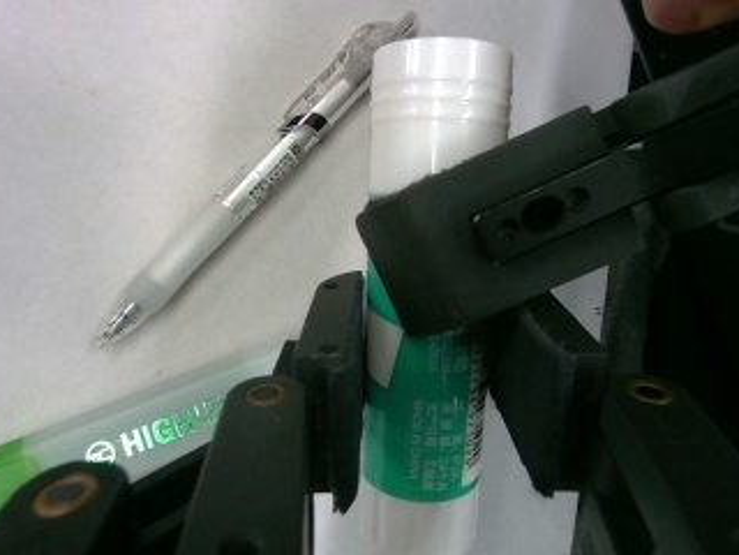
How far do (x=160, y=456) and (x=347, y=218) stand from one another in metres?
0.091

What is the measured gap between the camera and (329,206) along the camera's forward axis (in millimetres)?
170

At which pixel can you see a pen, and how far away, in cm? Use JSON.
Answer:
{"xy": [252, 186], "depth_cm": 15.7}

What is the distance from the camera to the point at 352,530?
0.511ft

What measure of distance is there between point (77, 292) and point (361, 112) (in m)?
0.108

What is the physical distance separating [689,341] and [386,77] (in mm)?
185

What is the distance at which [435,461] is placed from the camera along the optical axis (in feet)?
0.266

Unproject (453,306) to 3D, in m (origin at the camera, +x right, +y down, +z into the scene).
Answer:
(0.013, 0.004, 0.077)

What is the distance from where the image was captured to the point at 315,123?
0.163 m

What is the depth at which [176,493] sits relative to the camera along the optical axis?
0.213 feet

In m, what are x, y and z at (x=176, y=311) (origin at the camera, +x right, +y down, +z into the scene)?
(-0.060, 0.010, 0.158)

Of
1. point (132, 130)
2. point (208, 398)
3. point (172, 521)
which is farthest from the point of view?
point (132, 130)

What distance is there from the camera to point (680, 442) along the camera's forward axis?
5.5 centimetres

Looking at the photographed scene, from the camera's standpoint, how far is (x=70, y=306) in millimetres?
153

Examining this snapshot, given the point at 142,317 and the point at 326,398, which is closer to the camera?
the point at 326,398

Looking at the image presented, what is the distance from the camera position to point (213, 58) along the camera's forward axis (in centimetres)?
17.2

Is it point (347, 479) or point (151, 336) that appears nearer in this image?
point (347, 479)

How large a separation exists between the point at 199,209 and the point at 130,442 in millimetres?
72
